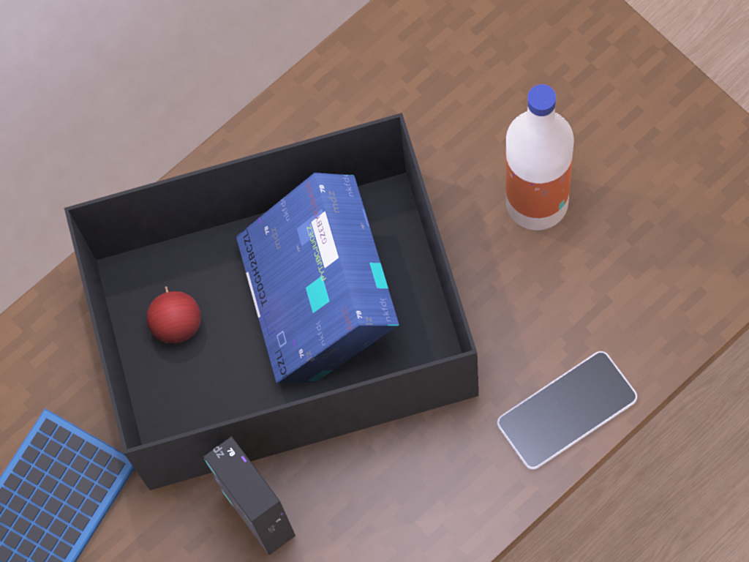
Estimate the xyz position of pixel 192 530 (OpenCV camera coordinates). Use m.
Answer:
(-0.210, 0.289, 2.330)

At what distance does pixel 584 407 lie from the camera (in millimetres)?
2342

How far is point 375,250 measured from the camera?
7.536ft

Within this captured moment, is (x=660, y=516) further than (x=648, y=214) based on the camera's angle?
Yes

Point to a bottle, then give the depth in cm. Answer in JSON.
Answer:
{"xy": [538, 162], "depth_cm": 224.3}

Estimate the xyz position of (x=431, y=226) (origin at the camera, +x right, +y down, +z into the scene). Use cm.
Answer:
(6.5, -6.2, 228.4)

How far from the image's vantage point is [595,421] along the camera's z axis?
7.664 ft

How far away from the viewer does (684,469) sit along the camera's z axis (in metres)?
3.061

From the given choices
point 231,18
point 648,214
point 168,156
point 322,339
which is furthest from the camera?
point 168,156

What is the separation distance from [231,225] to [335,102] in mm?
204

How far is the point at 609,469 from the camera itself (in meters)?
3.067

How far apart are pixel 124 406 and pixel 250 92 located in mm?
1036

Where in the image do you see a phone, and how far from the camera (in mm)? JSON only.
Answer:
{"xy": [567, 410], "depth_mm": 2342}

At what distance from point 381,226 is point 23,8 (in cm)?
54.0

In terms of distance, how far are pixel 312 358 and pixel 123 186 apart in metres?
0.936

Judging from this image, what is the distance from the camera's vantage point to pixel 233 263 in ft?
7.982

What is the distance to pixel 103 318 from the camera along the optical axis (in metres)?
2.335

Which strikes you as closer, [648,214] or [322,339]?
[322,339]

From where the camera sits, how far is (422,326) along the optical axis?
239.2 cm
